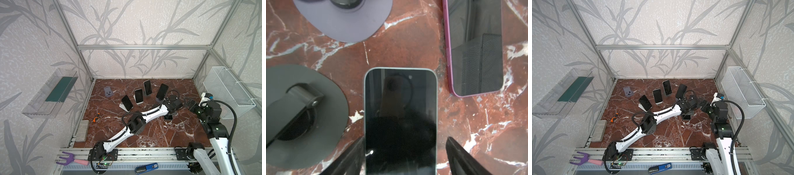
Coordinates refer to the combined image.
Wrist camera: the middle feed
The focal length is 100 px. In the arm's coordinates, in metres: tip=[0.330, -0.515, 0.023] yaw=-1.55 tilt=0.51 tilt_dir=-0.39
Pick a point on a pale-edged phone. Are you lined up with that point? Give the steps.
Pale-edged phone: at (400, 121)
Going straight down, the gripper lands at: (404, 141)
Gap right in the picture: about -0.004 m
Gap up in the picture: about 0.019 m
Picture right, in the arm's axes = (cos(yaw), sin(yaw)) = (cos(-1.55), sin(-1.55)) = (0.021, -1.000)
Picture up, in the arm's axes = (-sin(yaw), cos(yaw)) = (1.000, 0.021)
Move = gap right * picture right + gap up * picture up = -0.004 * (0.021, -1.000) + 0.019 * (1.000, 0.021) = (0.019, 0.004) m
Goal = tip + move = (0.330, -0.515) + (0.019, 0.004) = (0.349, -0.511) m
Distance to move = sqrt(0.019^2 + 0.004^2) = 0.019 m
Lined up (within 0.02 m)? 0.019 < 0.02, so yes
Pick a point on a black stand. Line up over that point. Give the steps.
Black stand: at (304, 113)
Going straight down, the gripper lands at: (404, 141)
Gap right in the picture: about -0.084 m
Gap up in the picture: about 0.030 m
Picture right, in the arm's axes = (cos(yaw), sin(yaw)) = (cos(-1.55), sin(-1.55)) = (0.021, -1.000)
Picture up, in the arm's axes = (-sin(yaw), cos(yaw)) = (1.000, 0.021)
Move = gap right * picture right + gap up * picture up = -0.084 * (0.021, -1.000) + 0.030 * (1.000, 0.021) = (0.028, 0.085) m
Goal = tip + move = (0.330, -0.515) + (0.028, 0.085) = (0.358, -0.430) m
Distance to move = sqrt(0.028^2 + 0.085^2) = 0.089 m
Lined up before moving (within 0.02 m)? 0.089 >= 0.02, so no
